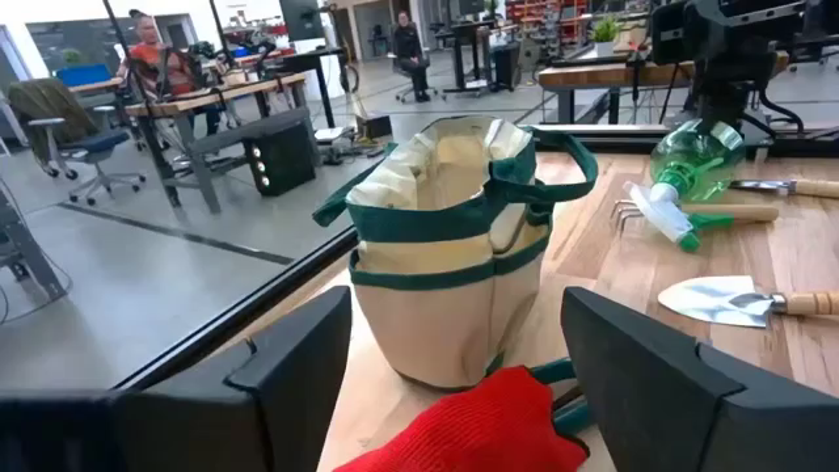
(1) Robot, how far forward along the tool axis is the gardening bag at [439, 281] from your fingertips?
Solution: approximately 0.123 m
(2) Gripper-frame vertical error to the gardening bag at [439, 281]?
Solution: 0.049 m down
